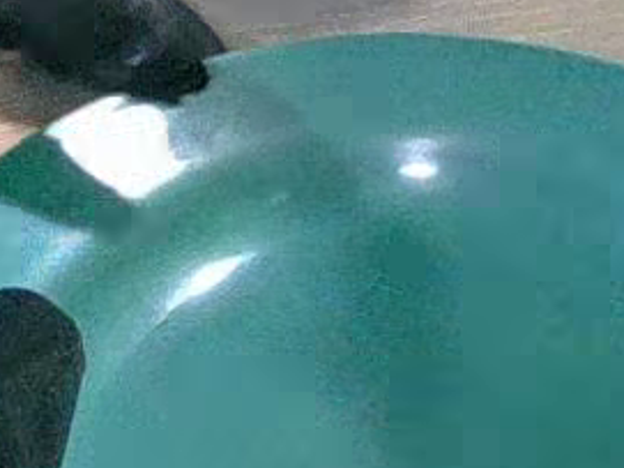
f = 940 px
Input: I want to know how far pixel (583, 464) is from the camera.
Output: Seen from the camera, pixel (583, 464) lies at a depth of 181 millimetres.
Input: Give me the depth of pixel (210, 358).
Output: Relative to the camera, pixel (210, 358) sits at a depth of 193 millimetres.
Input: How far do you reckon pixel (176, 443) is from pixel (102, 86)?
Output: Between pixel (176, 443) and pixel (102, 86), the distance is 76 millimetres.
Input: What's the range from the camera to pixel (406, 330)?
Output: The picture puts pixel (406, 330) at a depth of 200 millimetres.
